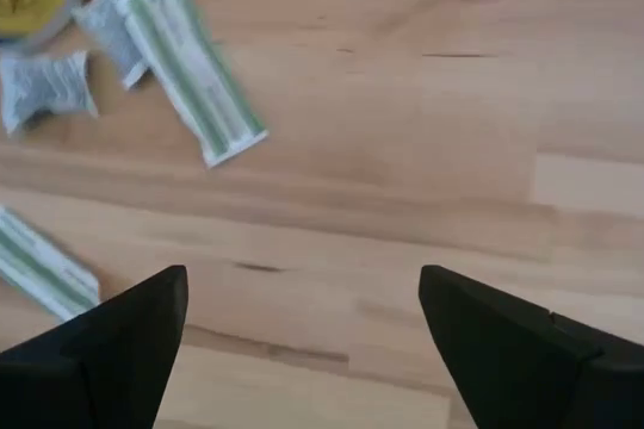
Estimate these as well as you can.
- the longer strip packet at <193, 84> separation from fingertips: 4.8 in
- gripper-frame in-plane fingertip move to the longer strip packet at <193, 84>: left by 1.9 in and up by 2.1 in
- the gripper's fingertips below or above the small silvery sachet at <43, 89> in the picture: below
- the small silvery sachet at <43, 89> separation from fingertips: 6.9 in
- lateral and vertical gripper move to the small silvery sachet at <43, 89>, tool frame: left by 5.0 in and up by 2.0 in
